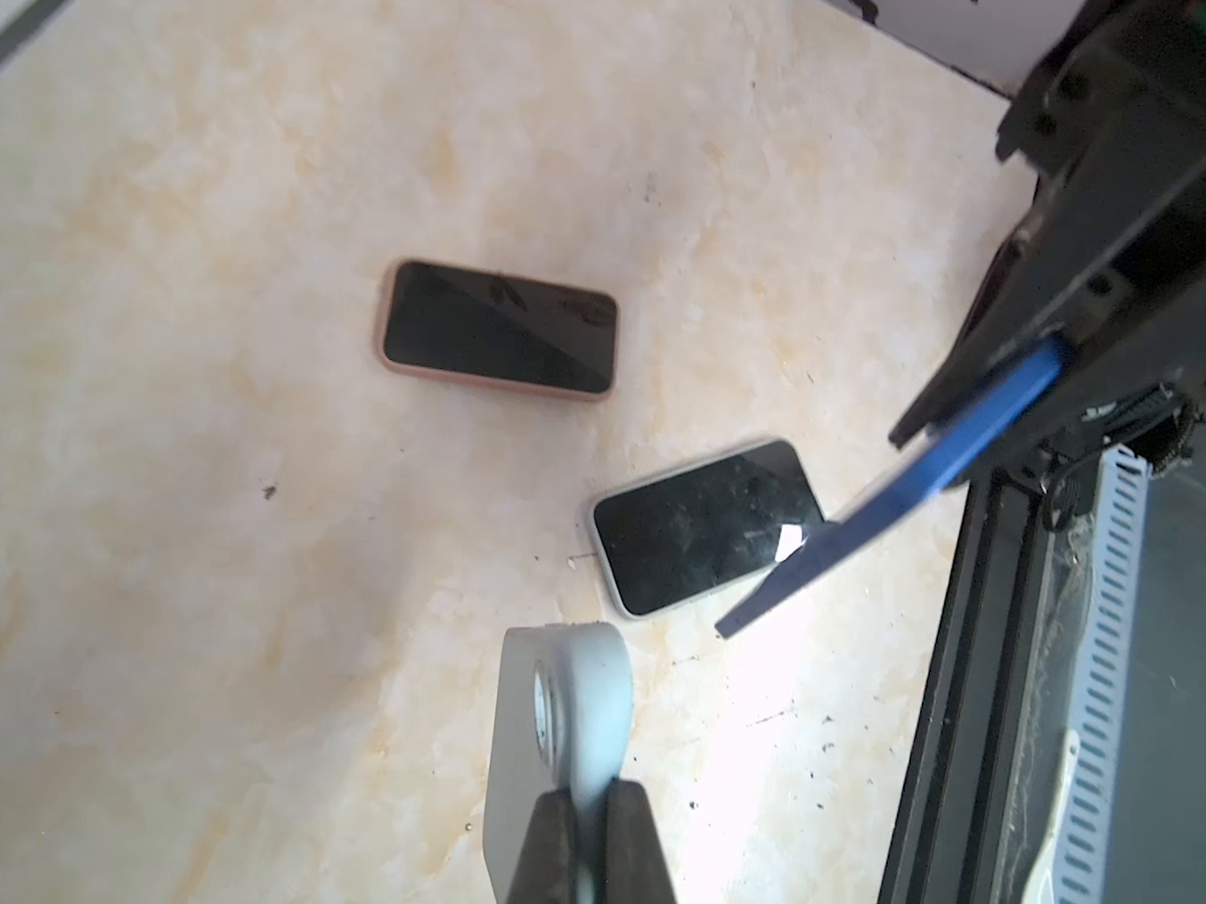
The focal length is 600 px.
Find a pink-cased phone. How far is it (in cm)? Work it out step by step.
Pixel: (499, 329)
Endpoints: (380, 310), (616, 351)
Size in the image = sqrt((616 - 380)**2 + (351 - 310)**2) = 240 px
Actual size ~ 15.2 cm
Depth = focal length * actual size / size in the image = 600 * 15.2 / 240 = 38.0 cm
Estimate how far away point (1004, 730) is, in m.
0.378
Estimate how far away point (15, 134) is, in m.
0.378
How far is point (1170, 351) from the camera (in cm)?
12.7
